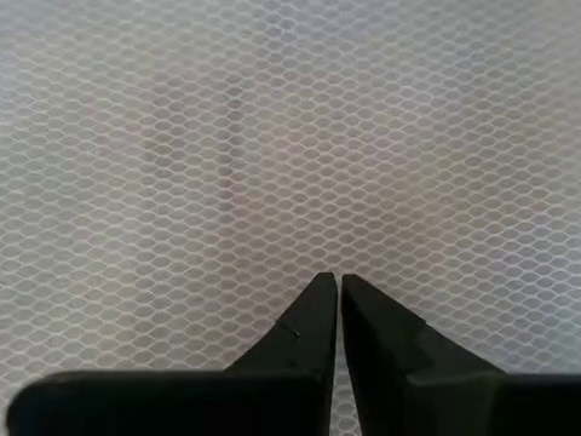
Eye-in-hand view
The range from the camera to the spot at pixel x=540, y=299 is five inches.
The depth at the spot at pixel x=21, y=170 is five inches.
The distance between the camera and the spot at pixel x=98, y=297 comes out to four inches.
The 3D distance between the spot at pixel x=540, y=299 and the spot at pixel x=98, y=297 comes to five inches.
Along the camera's viewing axis, the spot at pixel x=173, y=70 is five inches out.
Seen from the camera, the spot at pixel x=450, y=263 lies at a depth of five inches.
The distance of the spot at pixel x=450, y=263 from the spot at pixel x=173, y=70 is about four inches.
